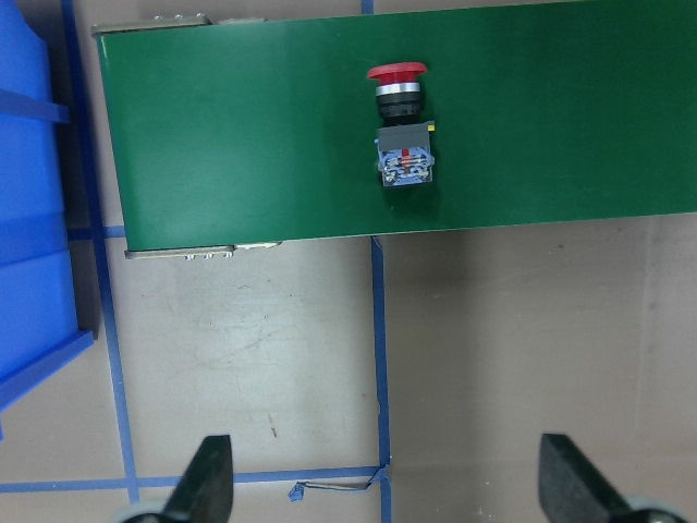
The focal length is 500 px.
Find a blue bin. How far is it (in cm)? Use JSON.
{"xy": [41, 338], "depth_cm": 38.2}
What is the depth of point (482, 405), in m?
0.464
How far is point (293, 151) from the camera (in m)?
0.353
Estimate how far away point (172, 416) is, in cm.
46.1
